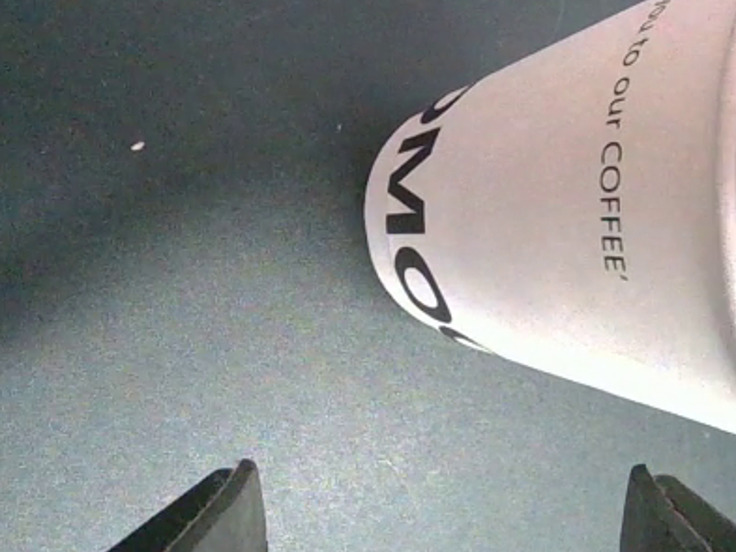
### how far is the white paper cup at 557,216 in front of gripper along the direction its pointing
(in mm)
The fingertips would come level with the white paper cup at 557,216 after a forward move of 32 millimeters.

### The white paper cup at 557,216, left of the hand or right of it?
Relative to the gripper, the white paper cup at 557,216 is on the right.

